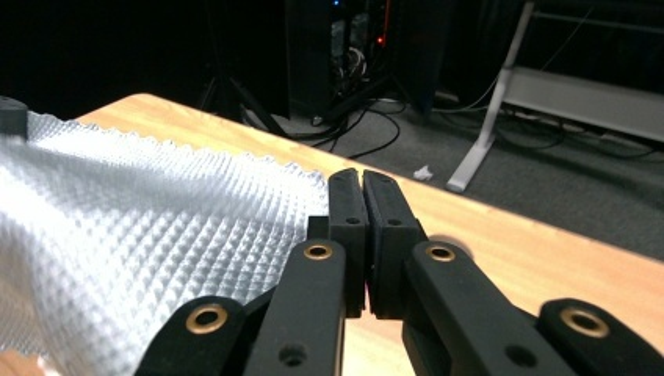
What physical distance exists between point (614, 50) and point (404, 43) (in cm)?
85.6

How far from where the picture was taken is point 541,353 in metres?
0.046

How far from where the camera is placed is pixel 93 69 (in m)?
1.067

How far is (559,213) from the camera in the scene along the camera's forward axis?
1.223 m

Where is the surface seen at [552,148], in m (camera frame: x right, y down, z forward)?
(1.003, -0.180, 1.538)

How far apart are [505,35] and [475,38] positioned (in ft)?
0.438

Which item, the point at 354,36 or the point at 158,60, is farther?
the point at 354,36

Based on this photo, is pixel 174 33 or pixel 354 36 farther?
pixel 354 36

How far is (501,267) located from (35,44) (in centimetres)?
125.5

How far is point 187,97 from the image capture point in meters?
1.357

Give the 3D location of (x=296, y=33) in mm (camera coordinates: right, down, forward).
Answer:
(-140, -624, 1374)

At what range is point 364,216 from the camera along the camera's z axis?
0.084 meters

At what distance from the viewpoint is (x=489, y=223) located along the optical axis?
1.090 feet

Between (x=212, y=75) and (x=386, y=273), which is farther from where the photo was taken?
(x=212, y=75)

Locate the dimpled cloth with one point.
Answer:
(141, 235)

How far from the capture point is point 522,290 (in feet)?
0.902

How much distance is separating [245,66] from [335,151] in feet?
1.750

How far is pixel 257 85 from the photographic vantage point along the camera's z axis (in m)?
1.546
